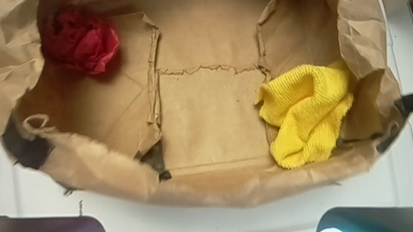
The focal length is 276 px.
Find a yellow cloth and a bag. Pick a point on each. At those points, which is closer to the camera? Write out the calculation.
Yellow cloth: pixel (309, 112), depth ≈ 20.8 cm
Bag: pixel (201, 186), depth ≈ 12.3 cm
Depths: 12.3 < 20.8
Closer to the camera: bag
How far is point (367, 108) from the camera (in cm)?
18.0
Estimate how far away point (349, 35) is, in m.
0.167
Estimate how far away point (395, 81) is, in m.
0.149
